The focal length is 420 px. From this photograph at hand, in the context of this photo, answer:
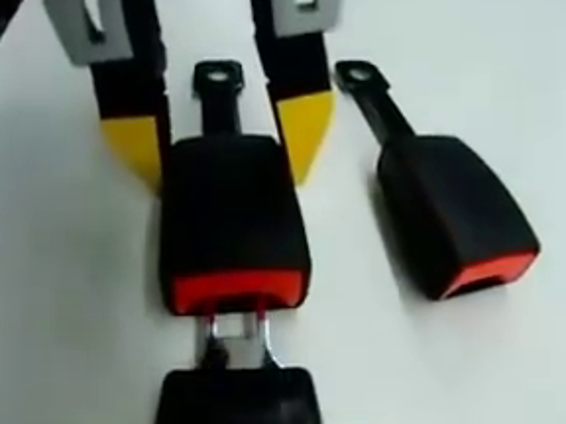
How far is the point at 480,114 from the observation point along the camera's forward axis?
24.1 cm

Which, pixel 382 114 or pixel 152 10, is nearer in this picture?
pixel 152 10

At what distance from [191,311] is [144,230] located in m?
0.047

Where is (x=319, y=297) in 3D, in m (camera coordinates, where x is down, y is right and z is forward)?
(0.032, 0.014, 0.157)

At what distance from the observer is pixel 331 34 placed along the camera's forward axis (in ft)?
0.896

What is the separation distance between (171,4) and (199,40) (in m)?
0.065

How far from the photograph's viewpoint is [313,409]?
0.373 ft

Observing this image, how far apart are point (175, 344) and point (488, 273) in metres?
0.121

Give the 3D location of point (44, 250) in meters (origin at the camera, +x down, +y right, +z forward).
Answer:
(0.014, -0.101, 0.155)

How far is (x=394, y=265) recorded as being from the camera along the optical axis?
168 mm

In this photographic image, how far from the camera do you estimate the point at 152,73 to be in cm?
13.3

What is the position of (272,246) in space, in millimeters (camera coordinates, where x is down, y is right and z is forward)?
(11, -3, 134)

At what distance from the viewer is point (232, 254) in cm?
13.1

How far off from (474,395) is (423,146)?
0.351ft

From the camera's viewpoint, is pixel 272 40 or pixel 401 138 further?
pixel 401 138

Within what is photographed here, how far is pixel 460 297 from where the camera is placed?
0.536 ft

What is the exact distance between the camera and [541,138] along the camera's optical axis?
0.240 metres

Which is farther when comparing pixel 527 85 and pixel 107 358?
pixel 527 85

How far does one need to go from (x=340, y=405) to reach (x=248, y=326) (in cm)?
4.3

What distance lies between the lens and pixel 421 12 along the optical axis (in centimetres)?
32.2

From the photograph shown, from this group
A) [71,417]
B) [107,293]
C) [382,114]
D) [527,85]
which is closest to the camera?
[71,417]

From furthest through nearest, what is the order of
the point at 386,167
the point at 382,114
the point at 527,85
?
1. the point at 527,85
2. the point at 382,114
3. the point at 386,167

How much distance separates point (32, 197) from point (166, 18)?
172 mm
